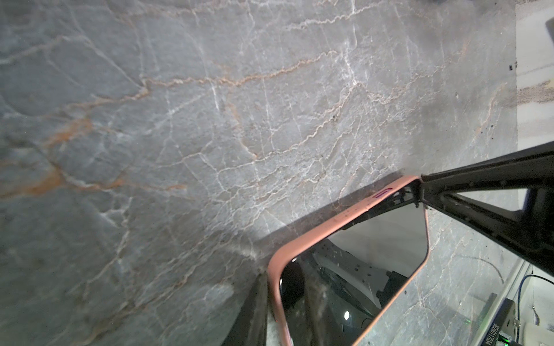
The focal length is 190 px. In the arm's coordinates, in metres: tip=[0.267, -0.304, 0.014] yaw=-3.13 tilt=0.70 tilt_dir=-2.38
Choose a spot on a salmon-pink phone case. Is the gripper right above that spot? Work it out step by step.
Salmon-pink phone case: pixel (310, 238)
Spot straight below the gripper: (282, 282)
Offset right in the image ≈ 0.018 m
Offset up in the image ≈ 0.017 m
Image right, in the arm's axes = (cos(yaw), sin(yaw)) = (cos(-3.13), sin(-3.13)) = (-1.000, -0.012)
Image up, in the arm's axes = (-sin(yaw), cos(yaw)) = (0.012, -1.000)
Move = offset right · image right + offset up · image up = 0.018 · (-1.000, -0.012) + 0.017 · (0.012, -1.000) = (-0.018, -0.017) m
Target = tip + move = (0.267, -0.304) + (-0.018, -0.017) = (0.249, -0.321) m
Length of the move = √((-0.018)² + (-0.017)²) = 0.025 m
Lined up (within 0.02 m)? 0.025 ≥ 0.02, so no
